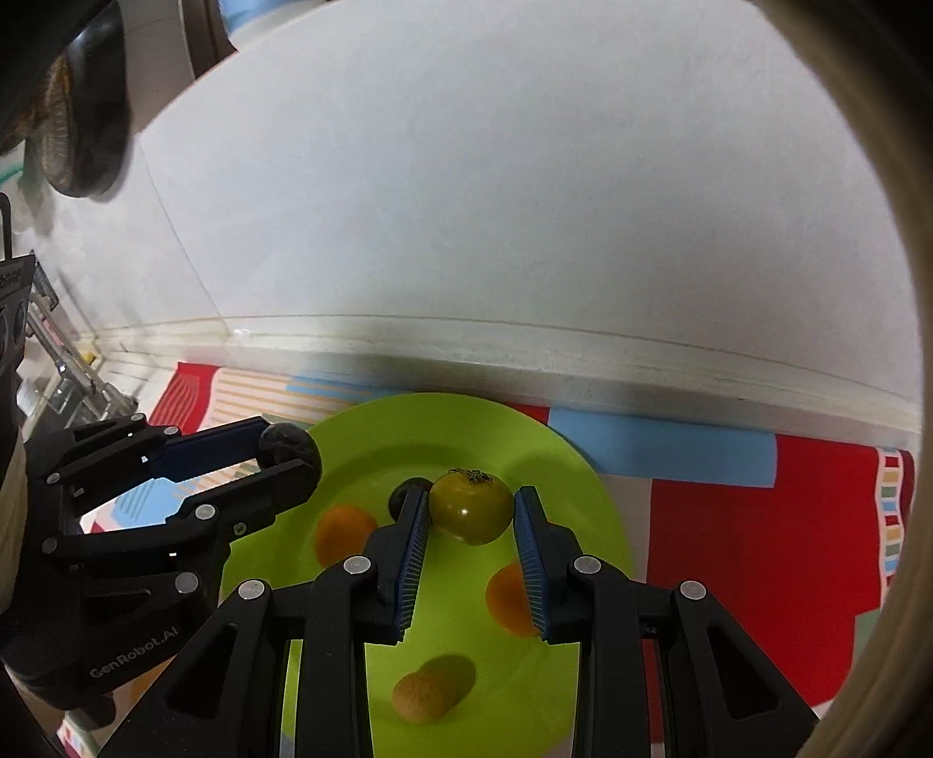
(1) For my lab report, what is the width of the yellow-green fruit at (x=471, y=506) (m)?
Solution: 0.029 metres.
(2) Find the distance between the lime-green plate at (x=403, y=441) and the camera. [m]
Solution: 0.206 metres.
